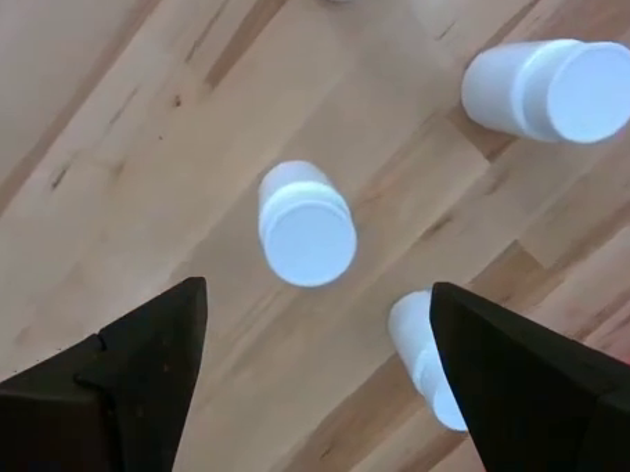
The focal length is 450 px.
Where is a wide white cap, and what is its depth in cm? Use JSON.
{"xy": [305, 223], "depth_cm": 16.9}
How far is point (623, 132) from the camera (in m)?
0.238
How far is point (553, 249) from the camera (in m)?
0.258
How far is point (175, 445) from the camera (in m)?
0.086
